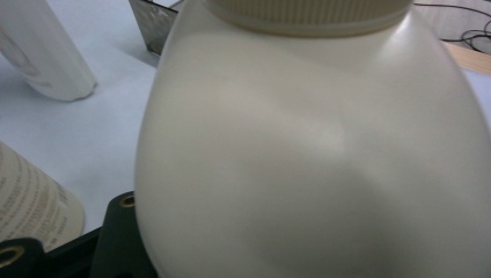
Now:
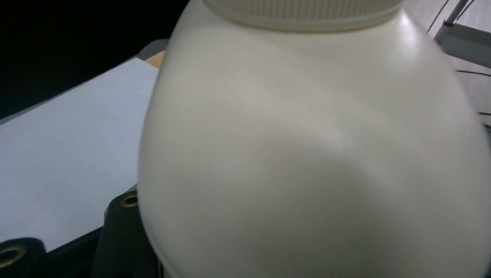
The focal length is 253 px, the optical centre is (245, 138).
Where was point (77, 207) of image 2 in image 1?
[99, 35]
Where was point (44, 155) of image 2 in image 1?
[67, 13]
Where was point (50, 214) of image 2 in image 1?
[81, 39]
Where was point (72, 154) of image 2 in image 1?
[88, 12]
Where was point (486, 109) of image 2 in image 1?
[453, 37]
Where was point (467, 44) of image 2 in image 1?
out of view
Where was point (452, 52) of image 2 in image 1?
out of view
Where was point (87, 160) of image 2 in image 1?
[100, 14]
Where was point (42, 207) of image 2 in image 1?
[74, 36]
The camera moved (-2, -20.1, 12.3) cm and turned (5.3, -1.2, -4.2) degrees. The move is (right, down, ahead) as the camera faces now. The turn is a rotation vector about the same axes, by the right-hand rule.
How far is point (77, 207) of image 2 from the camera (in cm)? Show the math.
Match in image 1: (99, 35)
Lens distortion: small
With the camera's turn undone = (99, 35) rotated by (-5.3, 1.2, 4.2) degrees = (117, 53)
Parallax in y = 53 − 207 = -154 px
Pixels from centre = 53 − 138 = -85 px
Depth = (focal length × move down − pixels from centre × move ahead) ÷ parallax = (253 × (-20.1) − (-85) × 12.3) ÷ (-154) = (-5085.3 − (-1045.5)) ÷ (-154) = -4039.8 ÷ (-154) = 26.2 cm
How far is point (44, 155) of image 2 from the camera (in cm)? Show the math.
Match in image 1: (67, 13)
Lens distortion: small
With the camera's turn undone = (67, 13) rotated by (-5.3, 1.2, 4.2) degrees = (90, 31)
Parallax in y = 31 − 155 = -124 px
Pixels from centre = 31 − 138 = -107 px
Depth = (focal length × move down − pixels from centre × move ahead) ÷ parallax = (253 × (-20.1) − (-107) × 12.3) ÷ (-124) = (-5085.3 − (-1316.1)) ÷ (-124) = -3769.2 ÷ (-124) = 30.4 cm
